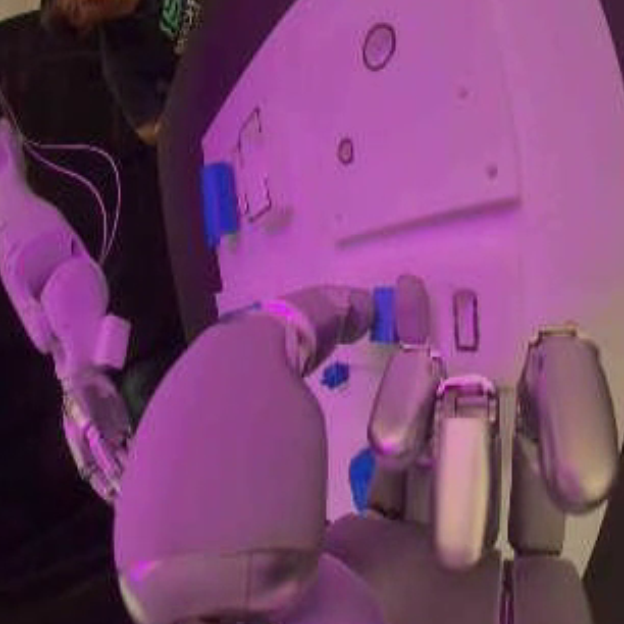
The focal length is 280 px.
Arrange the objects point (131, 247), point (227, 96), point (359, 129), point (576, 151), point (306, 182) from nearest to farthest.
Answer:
point (576, 151)
point (359, 129)
point (306, 182)
point (227, 96)
point (131, 247)

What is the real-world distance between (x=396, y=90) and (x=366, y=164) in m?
0.04

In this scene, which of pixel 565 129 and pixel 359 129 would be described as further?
pixel 359 129

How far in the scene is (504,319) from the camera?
0.334 feet

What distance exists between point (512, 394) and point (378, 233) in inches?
3.85

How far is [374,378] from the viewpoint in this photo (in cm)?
17.2

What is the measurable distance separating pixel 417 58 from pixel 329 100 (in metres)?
0.06

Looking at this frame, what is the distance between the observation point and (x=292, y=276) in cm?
22.4

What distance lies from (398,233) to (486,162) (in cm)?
5.7

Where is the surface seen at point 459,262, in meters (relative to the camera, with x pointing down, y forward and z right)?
(-0.020, 0.117, 0.068)

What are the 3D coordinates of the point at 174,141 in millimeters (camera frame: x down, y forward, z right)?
(-265, 472, -268)

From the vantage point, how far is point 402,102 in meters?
0.12

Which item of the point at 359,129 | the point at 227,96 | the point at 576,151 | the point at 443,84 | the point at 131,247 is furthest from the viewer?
the point at 131,247

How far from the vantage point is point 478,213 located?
10.7 centimetres

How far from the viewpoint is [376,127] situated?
135 mm

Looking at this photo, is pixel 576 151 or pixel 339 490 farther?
pixel 339 490

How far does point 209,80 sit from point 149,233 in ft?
1.24

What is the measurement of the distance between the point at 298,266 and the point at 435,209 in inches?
4.66

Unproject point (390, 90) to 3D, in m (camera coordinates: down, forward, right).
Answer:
(-0.093, 0.124, 0.037)

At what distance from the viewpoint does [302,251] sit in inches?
8.24

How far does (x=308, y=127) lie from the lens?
18.1 cm

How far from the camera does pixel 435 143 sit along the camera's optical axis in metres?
0.11

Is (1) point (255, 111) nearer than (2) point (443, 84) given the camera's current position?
No
